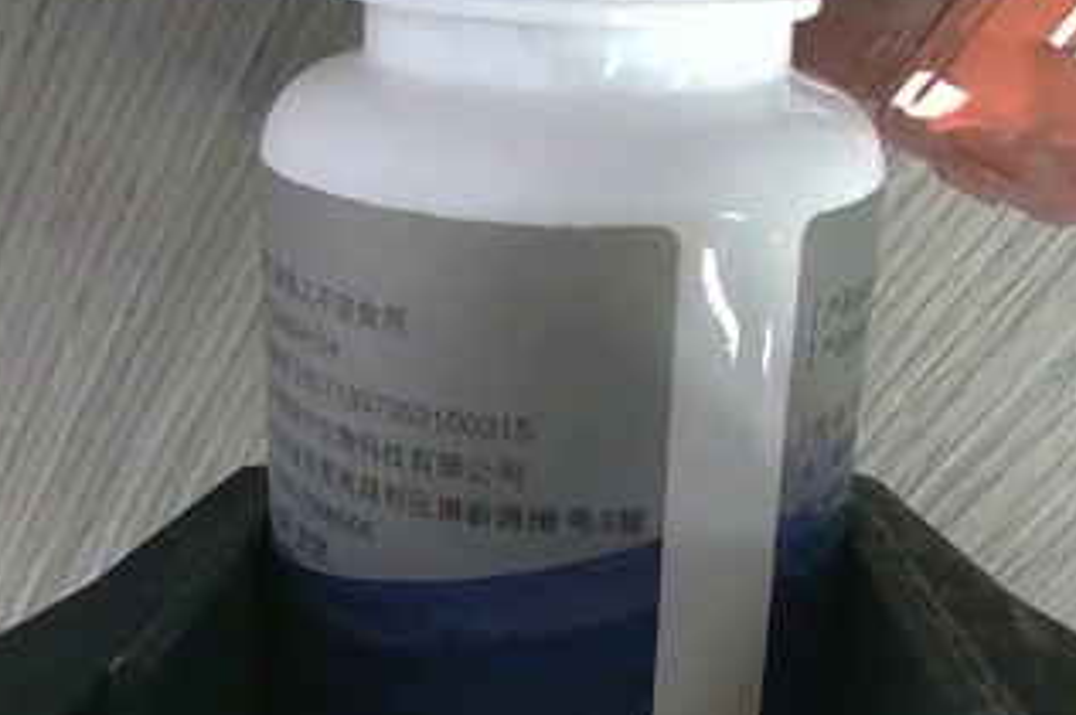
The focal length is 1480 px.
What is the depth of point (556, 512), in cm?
10.4
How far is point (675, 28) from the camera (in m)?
0.100
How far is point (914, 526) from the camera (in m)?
0.118
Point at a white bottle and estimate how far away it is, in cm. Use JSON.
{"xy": [577, 192], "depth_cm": 9.8}
